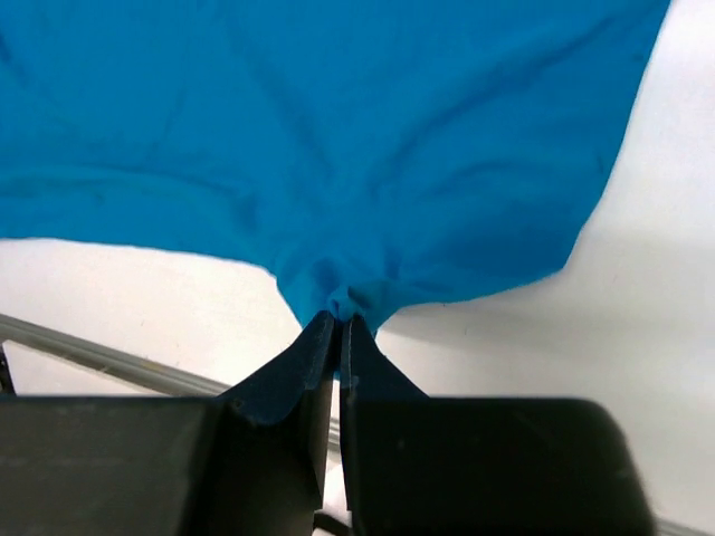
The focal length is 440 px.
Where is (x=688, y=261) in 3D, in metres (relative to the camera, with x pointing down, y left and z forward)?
(-0.007, -0.168, 0.219)

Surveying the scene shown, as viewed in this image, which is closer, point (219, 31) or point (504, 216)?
point (504, 216)

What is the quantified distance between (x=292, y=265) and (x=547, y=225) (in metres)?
0.15

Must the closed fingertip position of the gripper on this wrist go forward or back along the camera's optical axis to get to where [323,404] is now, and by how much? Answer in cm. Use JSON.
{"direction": "back", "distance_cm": 3.8}

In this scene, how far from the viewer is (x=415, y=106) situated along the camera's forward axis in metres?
0.23

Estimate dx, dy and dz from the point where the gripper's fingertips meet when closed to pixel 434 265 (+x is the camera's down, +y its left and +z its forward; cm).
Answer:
(-2.2, -5.0, 10.0)

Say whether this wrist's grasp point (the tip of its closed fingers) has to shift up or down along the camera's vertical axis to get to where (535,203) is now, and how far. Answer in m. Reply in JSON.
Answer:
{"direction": "up", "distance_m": 0.053}

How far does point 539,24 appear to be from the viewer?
0.20 metres

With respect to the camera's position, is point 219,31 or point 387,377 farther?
point 219,31

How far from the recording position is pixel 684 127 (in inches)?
7.92

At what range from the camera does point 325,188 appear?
0.27 meters

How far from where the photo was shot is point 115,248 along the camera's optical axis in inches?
14.10

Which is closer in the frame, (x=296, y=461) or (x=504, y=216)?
(x=296, y=461)

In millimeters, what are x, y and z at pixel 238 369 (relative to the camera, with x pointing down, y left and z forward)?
(77, 98, 357)

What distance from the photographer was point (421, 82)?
22.8 cm

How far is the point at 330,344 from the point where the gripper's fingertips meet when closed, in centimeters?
3.3

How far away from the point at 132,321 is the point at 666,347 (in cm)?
39.5

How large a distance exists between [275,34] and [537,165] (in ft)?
0.54

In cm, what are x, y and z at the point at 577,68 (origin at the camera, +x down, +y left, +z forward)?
(-9.7, -10.3, 20.3)

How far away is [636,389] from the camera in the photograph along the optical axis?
0.25 meters

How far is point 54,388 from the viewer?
1.513ft

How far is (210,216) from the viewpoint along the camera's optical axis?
0.30 meters

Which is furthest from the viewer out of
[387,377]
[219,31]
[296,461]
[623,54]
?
[219,31]

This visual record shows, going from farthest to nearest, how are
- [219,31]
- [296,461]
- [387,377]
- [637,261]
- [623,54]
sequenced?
[219,31] > [637,261] > [623,54] > [387,377] > [296,461]

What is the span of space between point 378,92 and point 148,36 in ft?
0.53

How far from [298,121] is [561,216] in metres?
0.16

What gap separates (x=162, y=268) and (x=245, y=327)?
0.08 metres
